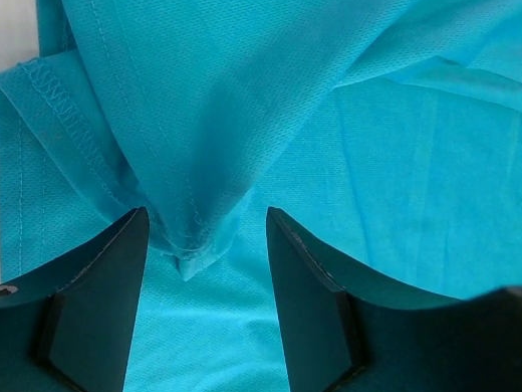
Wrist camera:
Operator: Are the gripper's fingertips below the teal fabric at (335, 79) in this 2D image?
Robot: Yes.
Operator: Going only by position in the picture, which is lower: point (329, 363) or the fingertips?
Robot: Point (329, 363) is lower in the picture.
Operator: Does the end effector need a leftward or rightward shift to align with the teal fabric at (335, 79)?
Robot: I'm going with right.
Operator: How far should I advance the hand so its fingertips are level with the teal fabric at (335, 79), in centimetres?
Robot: Around 5.0 centimetres forward.
